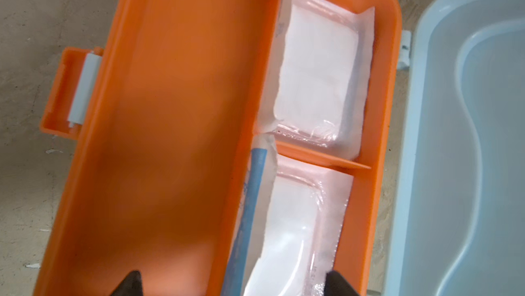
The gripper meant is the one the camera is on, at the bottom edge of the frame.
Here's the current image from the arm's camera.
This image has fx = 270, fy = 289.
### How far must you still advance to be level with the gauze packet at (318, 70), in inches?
4.3 inches

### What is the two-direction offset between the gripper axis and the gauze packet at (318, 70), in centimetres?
right: 5.3 centimetres, up: 4.4 centimetres

